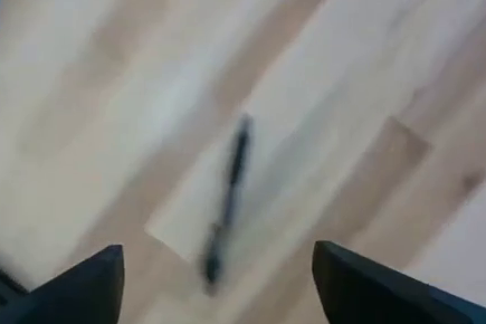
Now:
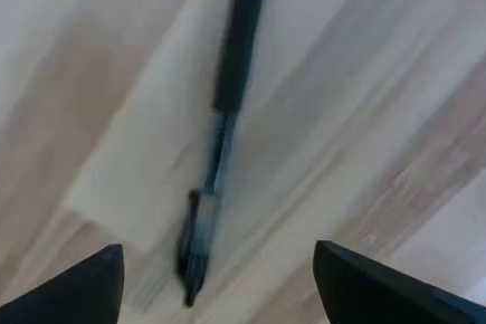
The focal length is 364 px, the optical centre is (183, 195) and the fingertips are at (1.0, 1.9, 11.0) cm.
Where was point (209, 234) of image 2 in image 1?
[223, 249]
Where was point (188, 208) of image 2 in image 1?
[214, 233]
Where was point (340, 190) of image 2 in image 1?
[294, 230]
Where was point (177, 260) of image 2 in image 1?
[205, 265]
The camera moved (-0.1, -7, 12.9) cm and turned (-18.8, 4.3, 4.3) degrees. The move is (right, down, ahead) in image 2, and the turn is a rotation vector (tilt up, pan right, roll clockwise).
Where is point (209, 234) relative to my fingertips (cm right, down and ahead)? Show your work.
Match in image 1: (223, 249)
Lens distortion: small
With the camera's turn undone = (223, 249) rotated by (18.8, -4.3, -4.3) degrees = (195, 126)
Shift in y = 126 − 234 = -108 px
Pixels from centre = 126 − 195 = -69 px
Depth = (focal length × move down − pixels from centre × move ahead) ÷ shift = (364 × (-7) − (-69) × 12.9) ÷ (-108) = (-2548 − (-890.1)) ÷ (-108) = -1657.9 ÷ (-108) = 15.4 cm
Right of the camera = (x − centre x) × depth ÷ focal length = (209 − 183) × 15.4 ÷ 364 = 1.1 cm
Down from the camera = (y − centre y) × depth ÷ focal length = (234 − 195) × 15.4 ÷ 364 = 1.7 cm
Offset = (right, down, depth) − fingertips = (1.1, 1.7, 15.4) − (1.0, 1.9, 11.0) = (0.1, -0.2, 4.4) cm
Would the fingertips close on that exact spot? no
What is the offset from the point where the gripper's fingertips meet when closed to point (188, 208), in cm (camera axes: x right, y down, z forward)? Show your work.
Match in image 1: (214, 233)
Lens distortion: small
With the camera's turn undone = (214, 233) rotated by (18.8, -4.3, -4.3) degrees = (185, 111)
Shift in y = 111 − 208 = -97 px
Pixels from centre = 111 − 195 = -84 px
Depth = (focal length × move down − pixels from centre × move ahead) ÷ shift = (364 × (-7) − (-84) × 12.9) ÷ (-97) = (-2548 − (-1083.6)) ÷ (-97) = -1464.4 ÷ (-97) = 15.1 cm
Right of the camera = (x − centre x) × depth ÷ focal length = (188 − 183) × 15.1 ÷ 364 = 0.2 cm
Down from the camera = (y − centre y) × depth ÷ focal length = (208 − 195) × 15.1 ÷ 364 = 0.5 cm
Offset = (right, down, depth) − fingertips = (0.2, 0.5, 15.1) − (1.0, 1.9, 11.0) = (-0.8, -1.4, 4.1) cm
Would the fingertips close on that exact spot? no
